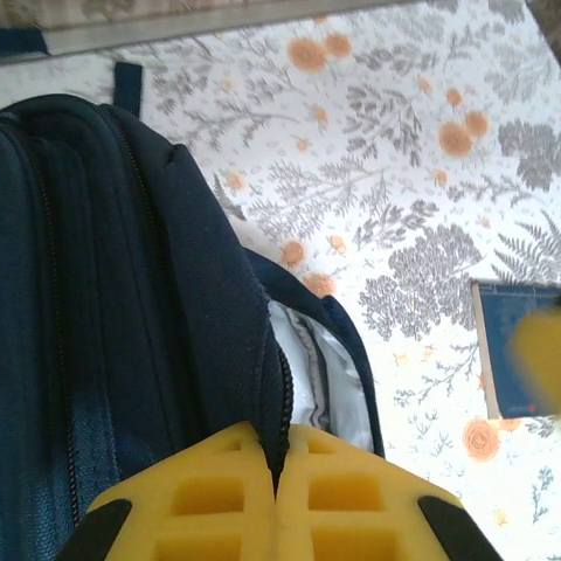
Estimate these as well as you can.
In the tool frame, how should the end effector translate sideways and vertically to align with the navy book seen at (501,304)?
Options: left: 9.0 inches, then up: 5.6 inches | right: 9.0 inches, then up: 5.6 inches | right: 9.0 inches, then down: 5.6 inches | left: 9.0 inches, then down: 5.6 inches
right: 9.0 inches, then down: 5.6 inches
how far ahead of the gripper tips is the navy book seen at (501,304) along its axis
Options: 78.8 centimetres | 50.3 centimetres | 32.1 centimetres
32.1 centimetres
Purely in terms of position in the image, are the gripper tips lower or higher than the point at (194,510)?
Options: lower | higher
higher
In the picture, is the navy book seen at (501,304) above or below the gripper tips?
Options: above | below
above
